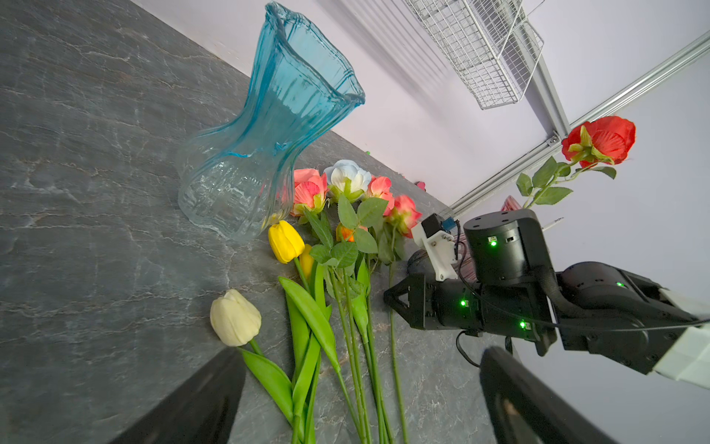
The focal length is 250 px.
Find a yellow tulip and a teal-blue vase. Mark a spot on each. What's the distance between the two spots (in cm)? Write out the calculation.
Yellow tulip: at (284, 238), depth ~ 27.4 cm
Teal-blue vase: at (235, 162), depth ~ 21.3 cm
Offset in the image plane ~ 6.9 cm
Depth offset = 27.4 - 21.3 = 6.1 cm
Straight-line distance = sqrt(offset in the image plane**2 + depth offset**2) = sqrt(6.9**2 + 6.1**2) = 9.2 cm
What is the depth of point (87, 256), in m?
0.190
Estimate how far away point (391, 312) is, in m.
0.392
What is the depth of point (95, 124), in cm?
23.9
